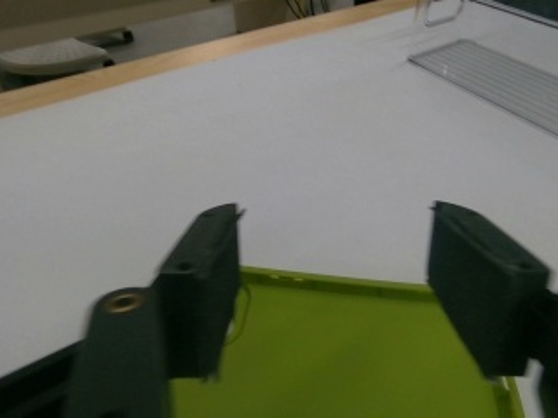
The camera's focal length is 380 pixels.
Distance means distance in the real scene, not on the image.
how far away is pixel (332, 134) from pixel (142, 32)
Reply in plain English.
Estimated: 212.9 cm.
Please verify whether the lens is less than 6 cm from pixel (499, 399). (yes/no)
No
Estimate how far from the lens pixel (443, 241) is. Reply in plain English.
Looks like 9.1 cm.
